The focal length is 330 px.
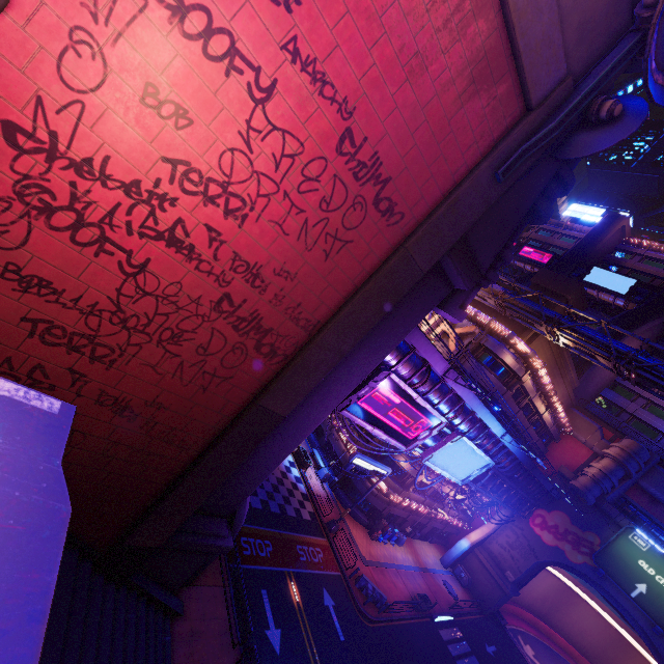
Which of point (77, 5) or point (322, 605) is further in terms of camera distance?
point (322, 605)

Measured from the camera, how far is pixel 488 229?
40.3ft

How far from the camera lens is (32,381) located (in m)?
7.30

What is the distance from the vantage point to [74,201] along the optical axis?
20.1 ft

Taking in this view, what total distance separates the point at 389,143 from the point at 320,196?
2.13 m

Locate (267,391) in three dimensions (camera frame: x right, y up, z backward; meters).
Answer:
(-1.92, -1.77, -9.85)

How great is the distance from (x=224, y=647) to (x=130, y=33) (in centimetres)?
2063

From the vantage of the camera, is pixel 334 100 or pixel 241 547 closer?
pixel 334 100

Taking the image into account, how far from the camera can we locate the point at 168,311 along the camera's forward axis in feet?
25.6

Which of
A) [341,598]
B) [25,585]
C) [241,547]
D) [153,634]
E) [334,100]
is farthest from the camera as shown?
[341,598]

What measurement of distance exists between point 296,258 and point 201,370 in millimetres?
3917

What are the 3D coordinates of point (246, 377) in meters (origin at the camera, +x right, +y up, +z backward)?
(-2.48, -1.31, -9.62)

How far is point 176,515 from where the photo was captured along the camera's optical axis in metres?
10.7

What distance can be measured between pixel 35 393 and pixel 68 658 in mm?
9256

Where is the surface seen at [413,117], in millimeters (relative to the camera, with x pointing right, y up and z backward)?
(1954, 5140, -7965)

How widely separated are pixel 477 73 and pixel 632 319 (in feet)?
166

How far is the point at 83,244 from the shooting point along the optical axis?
21.3 ft

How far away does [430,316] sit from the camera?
3531 cm

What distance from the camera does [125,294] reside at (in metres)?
7.22

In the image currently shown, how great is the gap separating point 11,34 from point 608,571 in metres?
52.3

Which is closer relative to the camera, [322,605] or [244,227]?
[244,227]

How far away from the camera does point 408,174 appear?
340 inches

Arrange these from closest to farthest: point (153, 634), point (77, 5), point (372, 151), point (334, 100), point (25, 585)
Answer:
point (25, 585) → point (77, 5) → point (334, 100) → point (372, 151) → point (153, 634)
